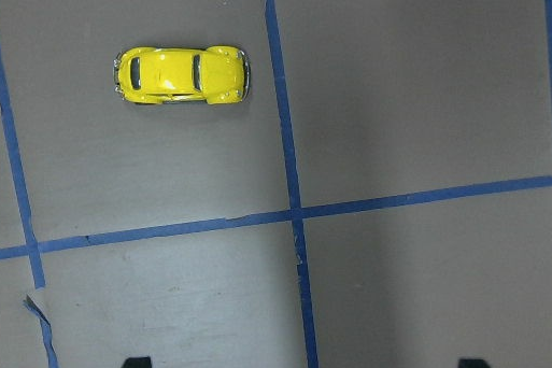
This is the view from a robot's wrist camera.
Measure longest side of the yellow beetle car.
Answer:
About 107 millimetres
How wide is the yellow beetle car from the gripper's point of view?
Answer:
About 40 millimetres
